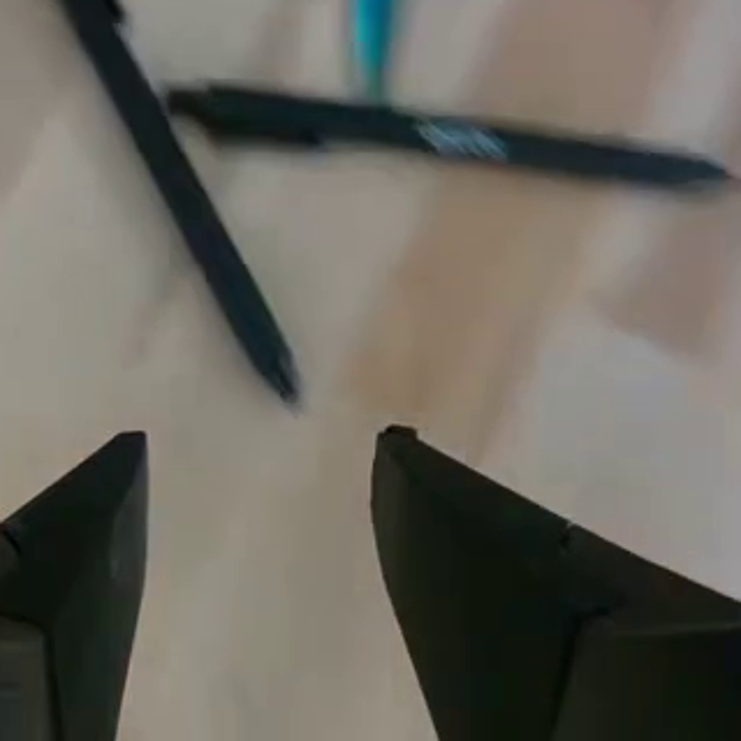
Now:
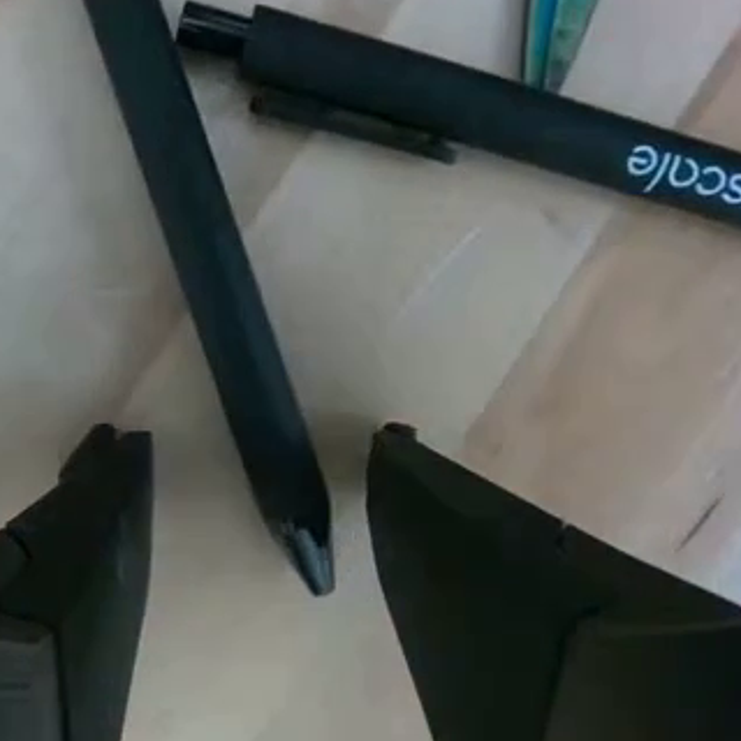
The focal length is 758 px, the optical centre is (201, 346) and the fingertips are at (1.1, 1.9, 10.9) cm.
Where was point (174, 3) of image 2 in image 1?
[160, 86]
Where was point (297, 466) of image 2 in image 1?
[262, 317]
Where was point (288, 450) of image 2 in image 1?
[257, 305]
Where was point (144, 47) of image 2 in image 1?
[148, 112]
